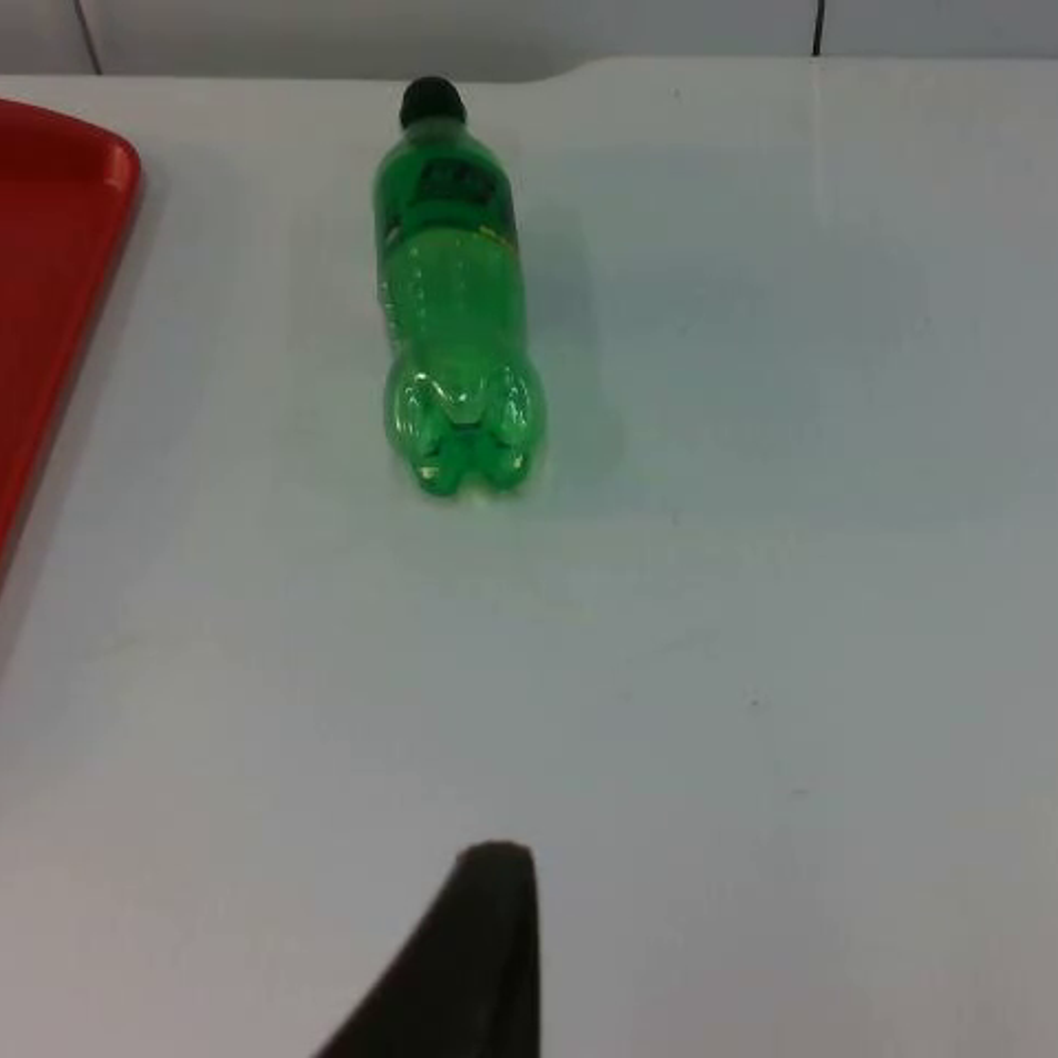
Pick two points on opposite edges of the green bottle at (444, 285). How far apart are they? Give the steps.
True span ≈ 5.6 cm
Edge pixels: (381, 289), (522, 281)
Span in pixels = √((522 − 381)² + (289 − 281)²) = 141 px
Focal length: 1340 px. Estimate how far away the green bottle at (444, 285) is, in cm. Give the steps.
Distance = focal length × true span / span in pixels = 1340 × 5.6 / 141 = 53.2 cm
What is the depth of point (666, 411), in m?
0.55
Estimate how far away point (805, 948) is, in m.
0.40
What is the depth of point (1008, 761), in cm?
44.2
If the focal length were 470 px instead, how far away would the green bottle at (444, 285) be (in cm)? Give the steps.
Distance = focal length × true span / span in pixels = 470 × 5.6 / 141 = 18.7 cm
